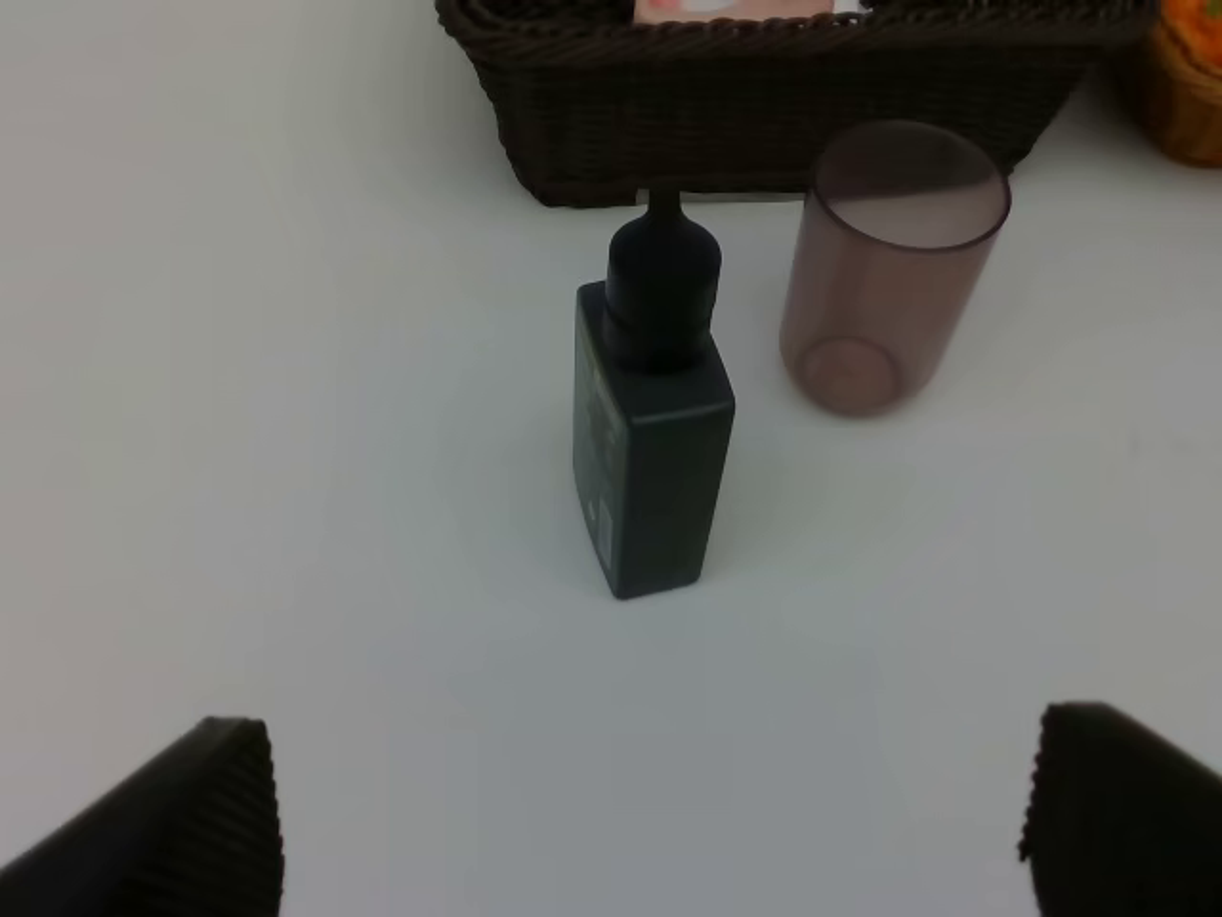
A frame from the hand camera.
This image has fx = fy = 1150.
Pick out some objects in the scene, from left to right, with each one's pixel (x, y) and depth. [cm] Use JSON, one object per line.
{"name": "dark brown wicker basket", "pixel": [594, 107], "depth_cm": 46.9}
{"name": "black rectangular bottle", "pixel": [653, 415], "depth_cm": 33.4}
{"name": "pink translucent cup", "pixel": [902, 222], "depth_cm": 41.4}
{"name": "brown wicker bowl", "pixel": [1177, 100], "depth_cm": 53.8}

